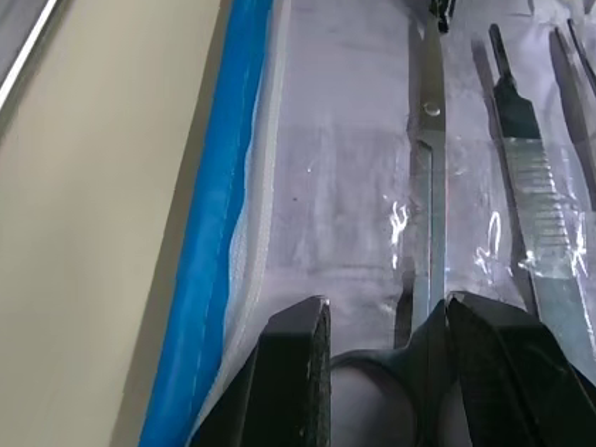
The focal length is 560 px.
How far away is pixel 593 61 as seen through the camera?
0.441 ft

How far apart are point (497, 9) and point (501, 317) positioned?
0.098m

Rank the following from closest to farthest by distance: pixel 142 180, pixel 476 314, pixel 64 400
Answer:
pixel 476 314, pixel 64 400, pixel 142 180

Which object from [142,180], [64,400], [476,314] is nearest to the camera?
[476,314]

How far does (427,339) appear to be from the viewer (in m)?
0.104

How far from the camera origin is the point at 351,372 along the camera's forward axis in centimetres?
10.3

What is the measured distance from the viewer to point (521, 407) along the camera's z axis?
0.064 m

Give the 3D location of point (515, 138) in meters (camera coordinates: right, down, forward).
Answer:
(0.049, -0.019, 0.124)

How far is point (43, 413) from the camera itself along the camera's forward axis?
0.361 ft

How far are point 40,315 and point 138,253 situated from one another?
0.024 metres

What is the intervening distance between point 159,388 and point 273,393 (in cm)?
4.1

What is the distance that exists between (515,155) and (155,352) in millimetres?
87

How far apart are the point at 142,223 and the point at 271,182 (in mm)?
31

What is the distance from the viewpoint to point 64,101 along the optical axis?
145mm

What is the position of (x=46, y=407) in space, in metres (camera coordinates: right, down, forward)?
(-0.049, 0.036, 0.110)

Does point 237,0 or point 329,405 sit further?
point 237,0

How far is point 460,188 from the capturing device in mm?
120

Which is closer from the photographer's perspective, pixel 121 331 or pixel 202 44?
pixel 121 331

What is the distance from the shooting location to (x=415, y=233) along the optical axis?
0.116 m

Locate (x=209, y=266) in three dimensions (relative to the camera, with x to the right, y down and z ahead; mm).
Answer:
(-17, 8, 111)

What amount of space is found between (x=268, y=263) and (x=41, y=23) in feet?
0.312

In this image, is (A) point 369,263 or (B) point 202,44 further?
(B) point 202,44

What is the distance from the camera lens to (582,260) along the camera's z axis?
10.9 cm
